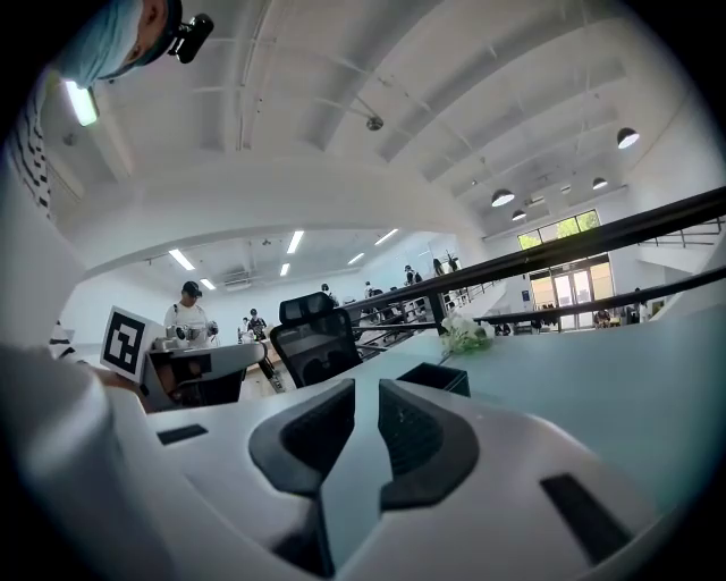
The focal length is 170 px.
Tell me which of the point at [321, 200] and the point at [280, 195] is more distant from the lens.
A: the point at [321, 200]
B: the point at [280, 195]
A
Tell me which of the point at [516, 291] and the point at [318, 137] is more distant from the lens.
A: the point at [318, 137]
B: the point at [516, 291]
B
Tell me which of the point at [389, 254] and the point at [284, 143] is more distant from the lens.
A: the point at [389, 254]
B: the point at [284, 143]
A
